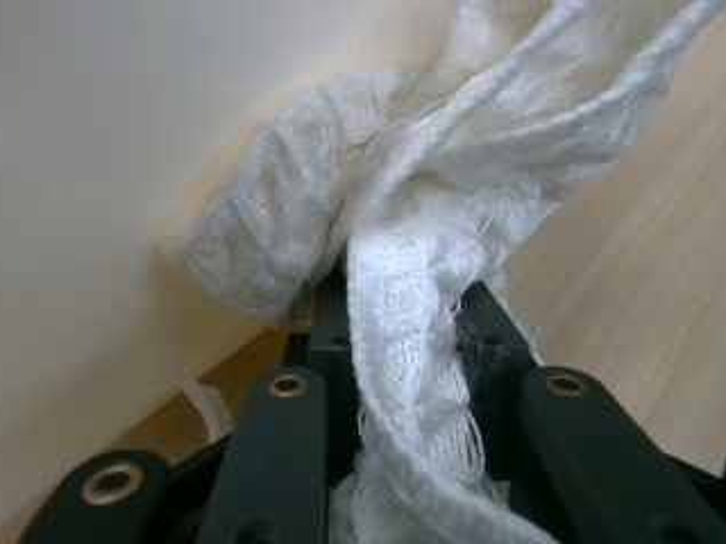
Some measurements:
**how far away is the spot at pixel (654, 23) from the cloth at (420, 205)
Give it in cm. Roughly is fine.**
Straight line: 5 cm.

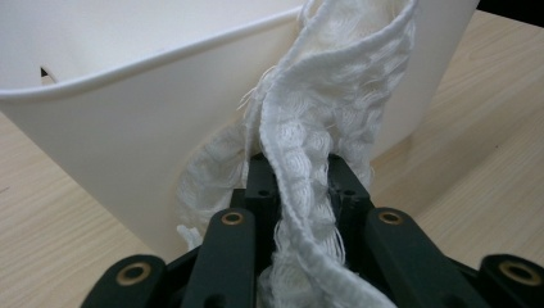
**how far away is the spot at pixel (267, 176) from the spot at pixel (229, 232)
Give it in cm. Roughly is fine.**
Straight line: 3 cm.

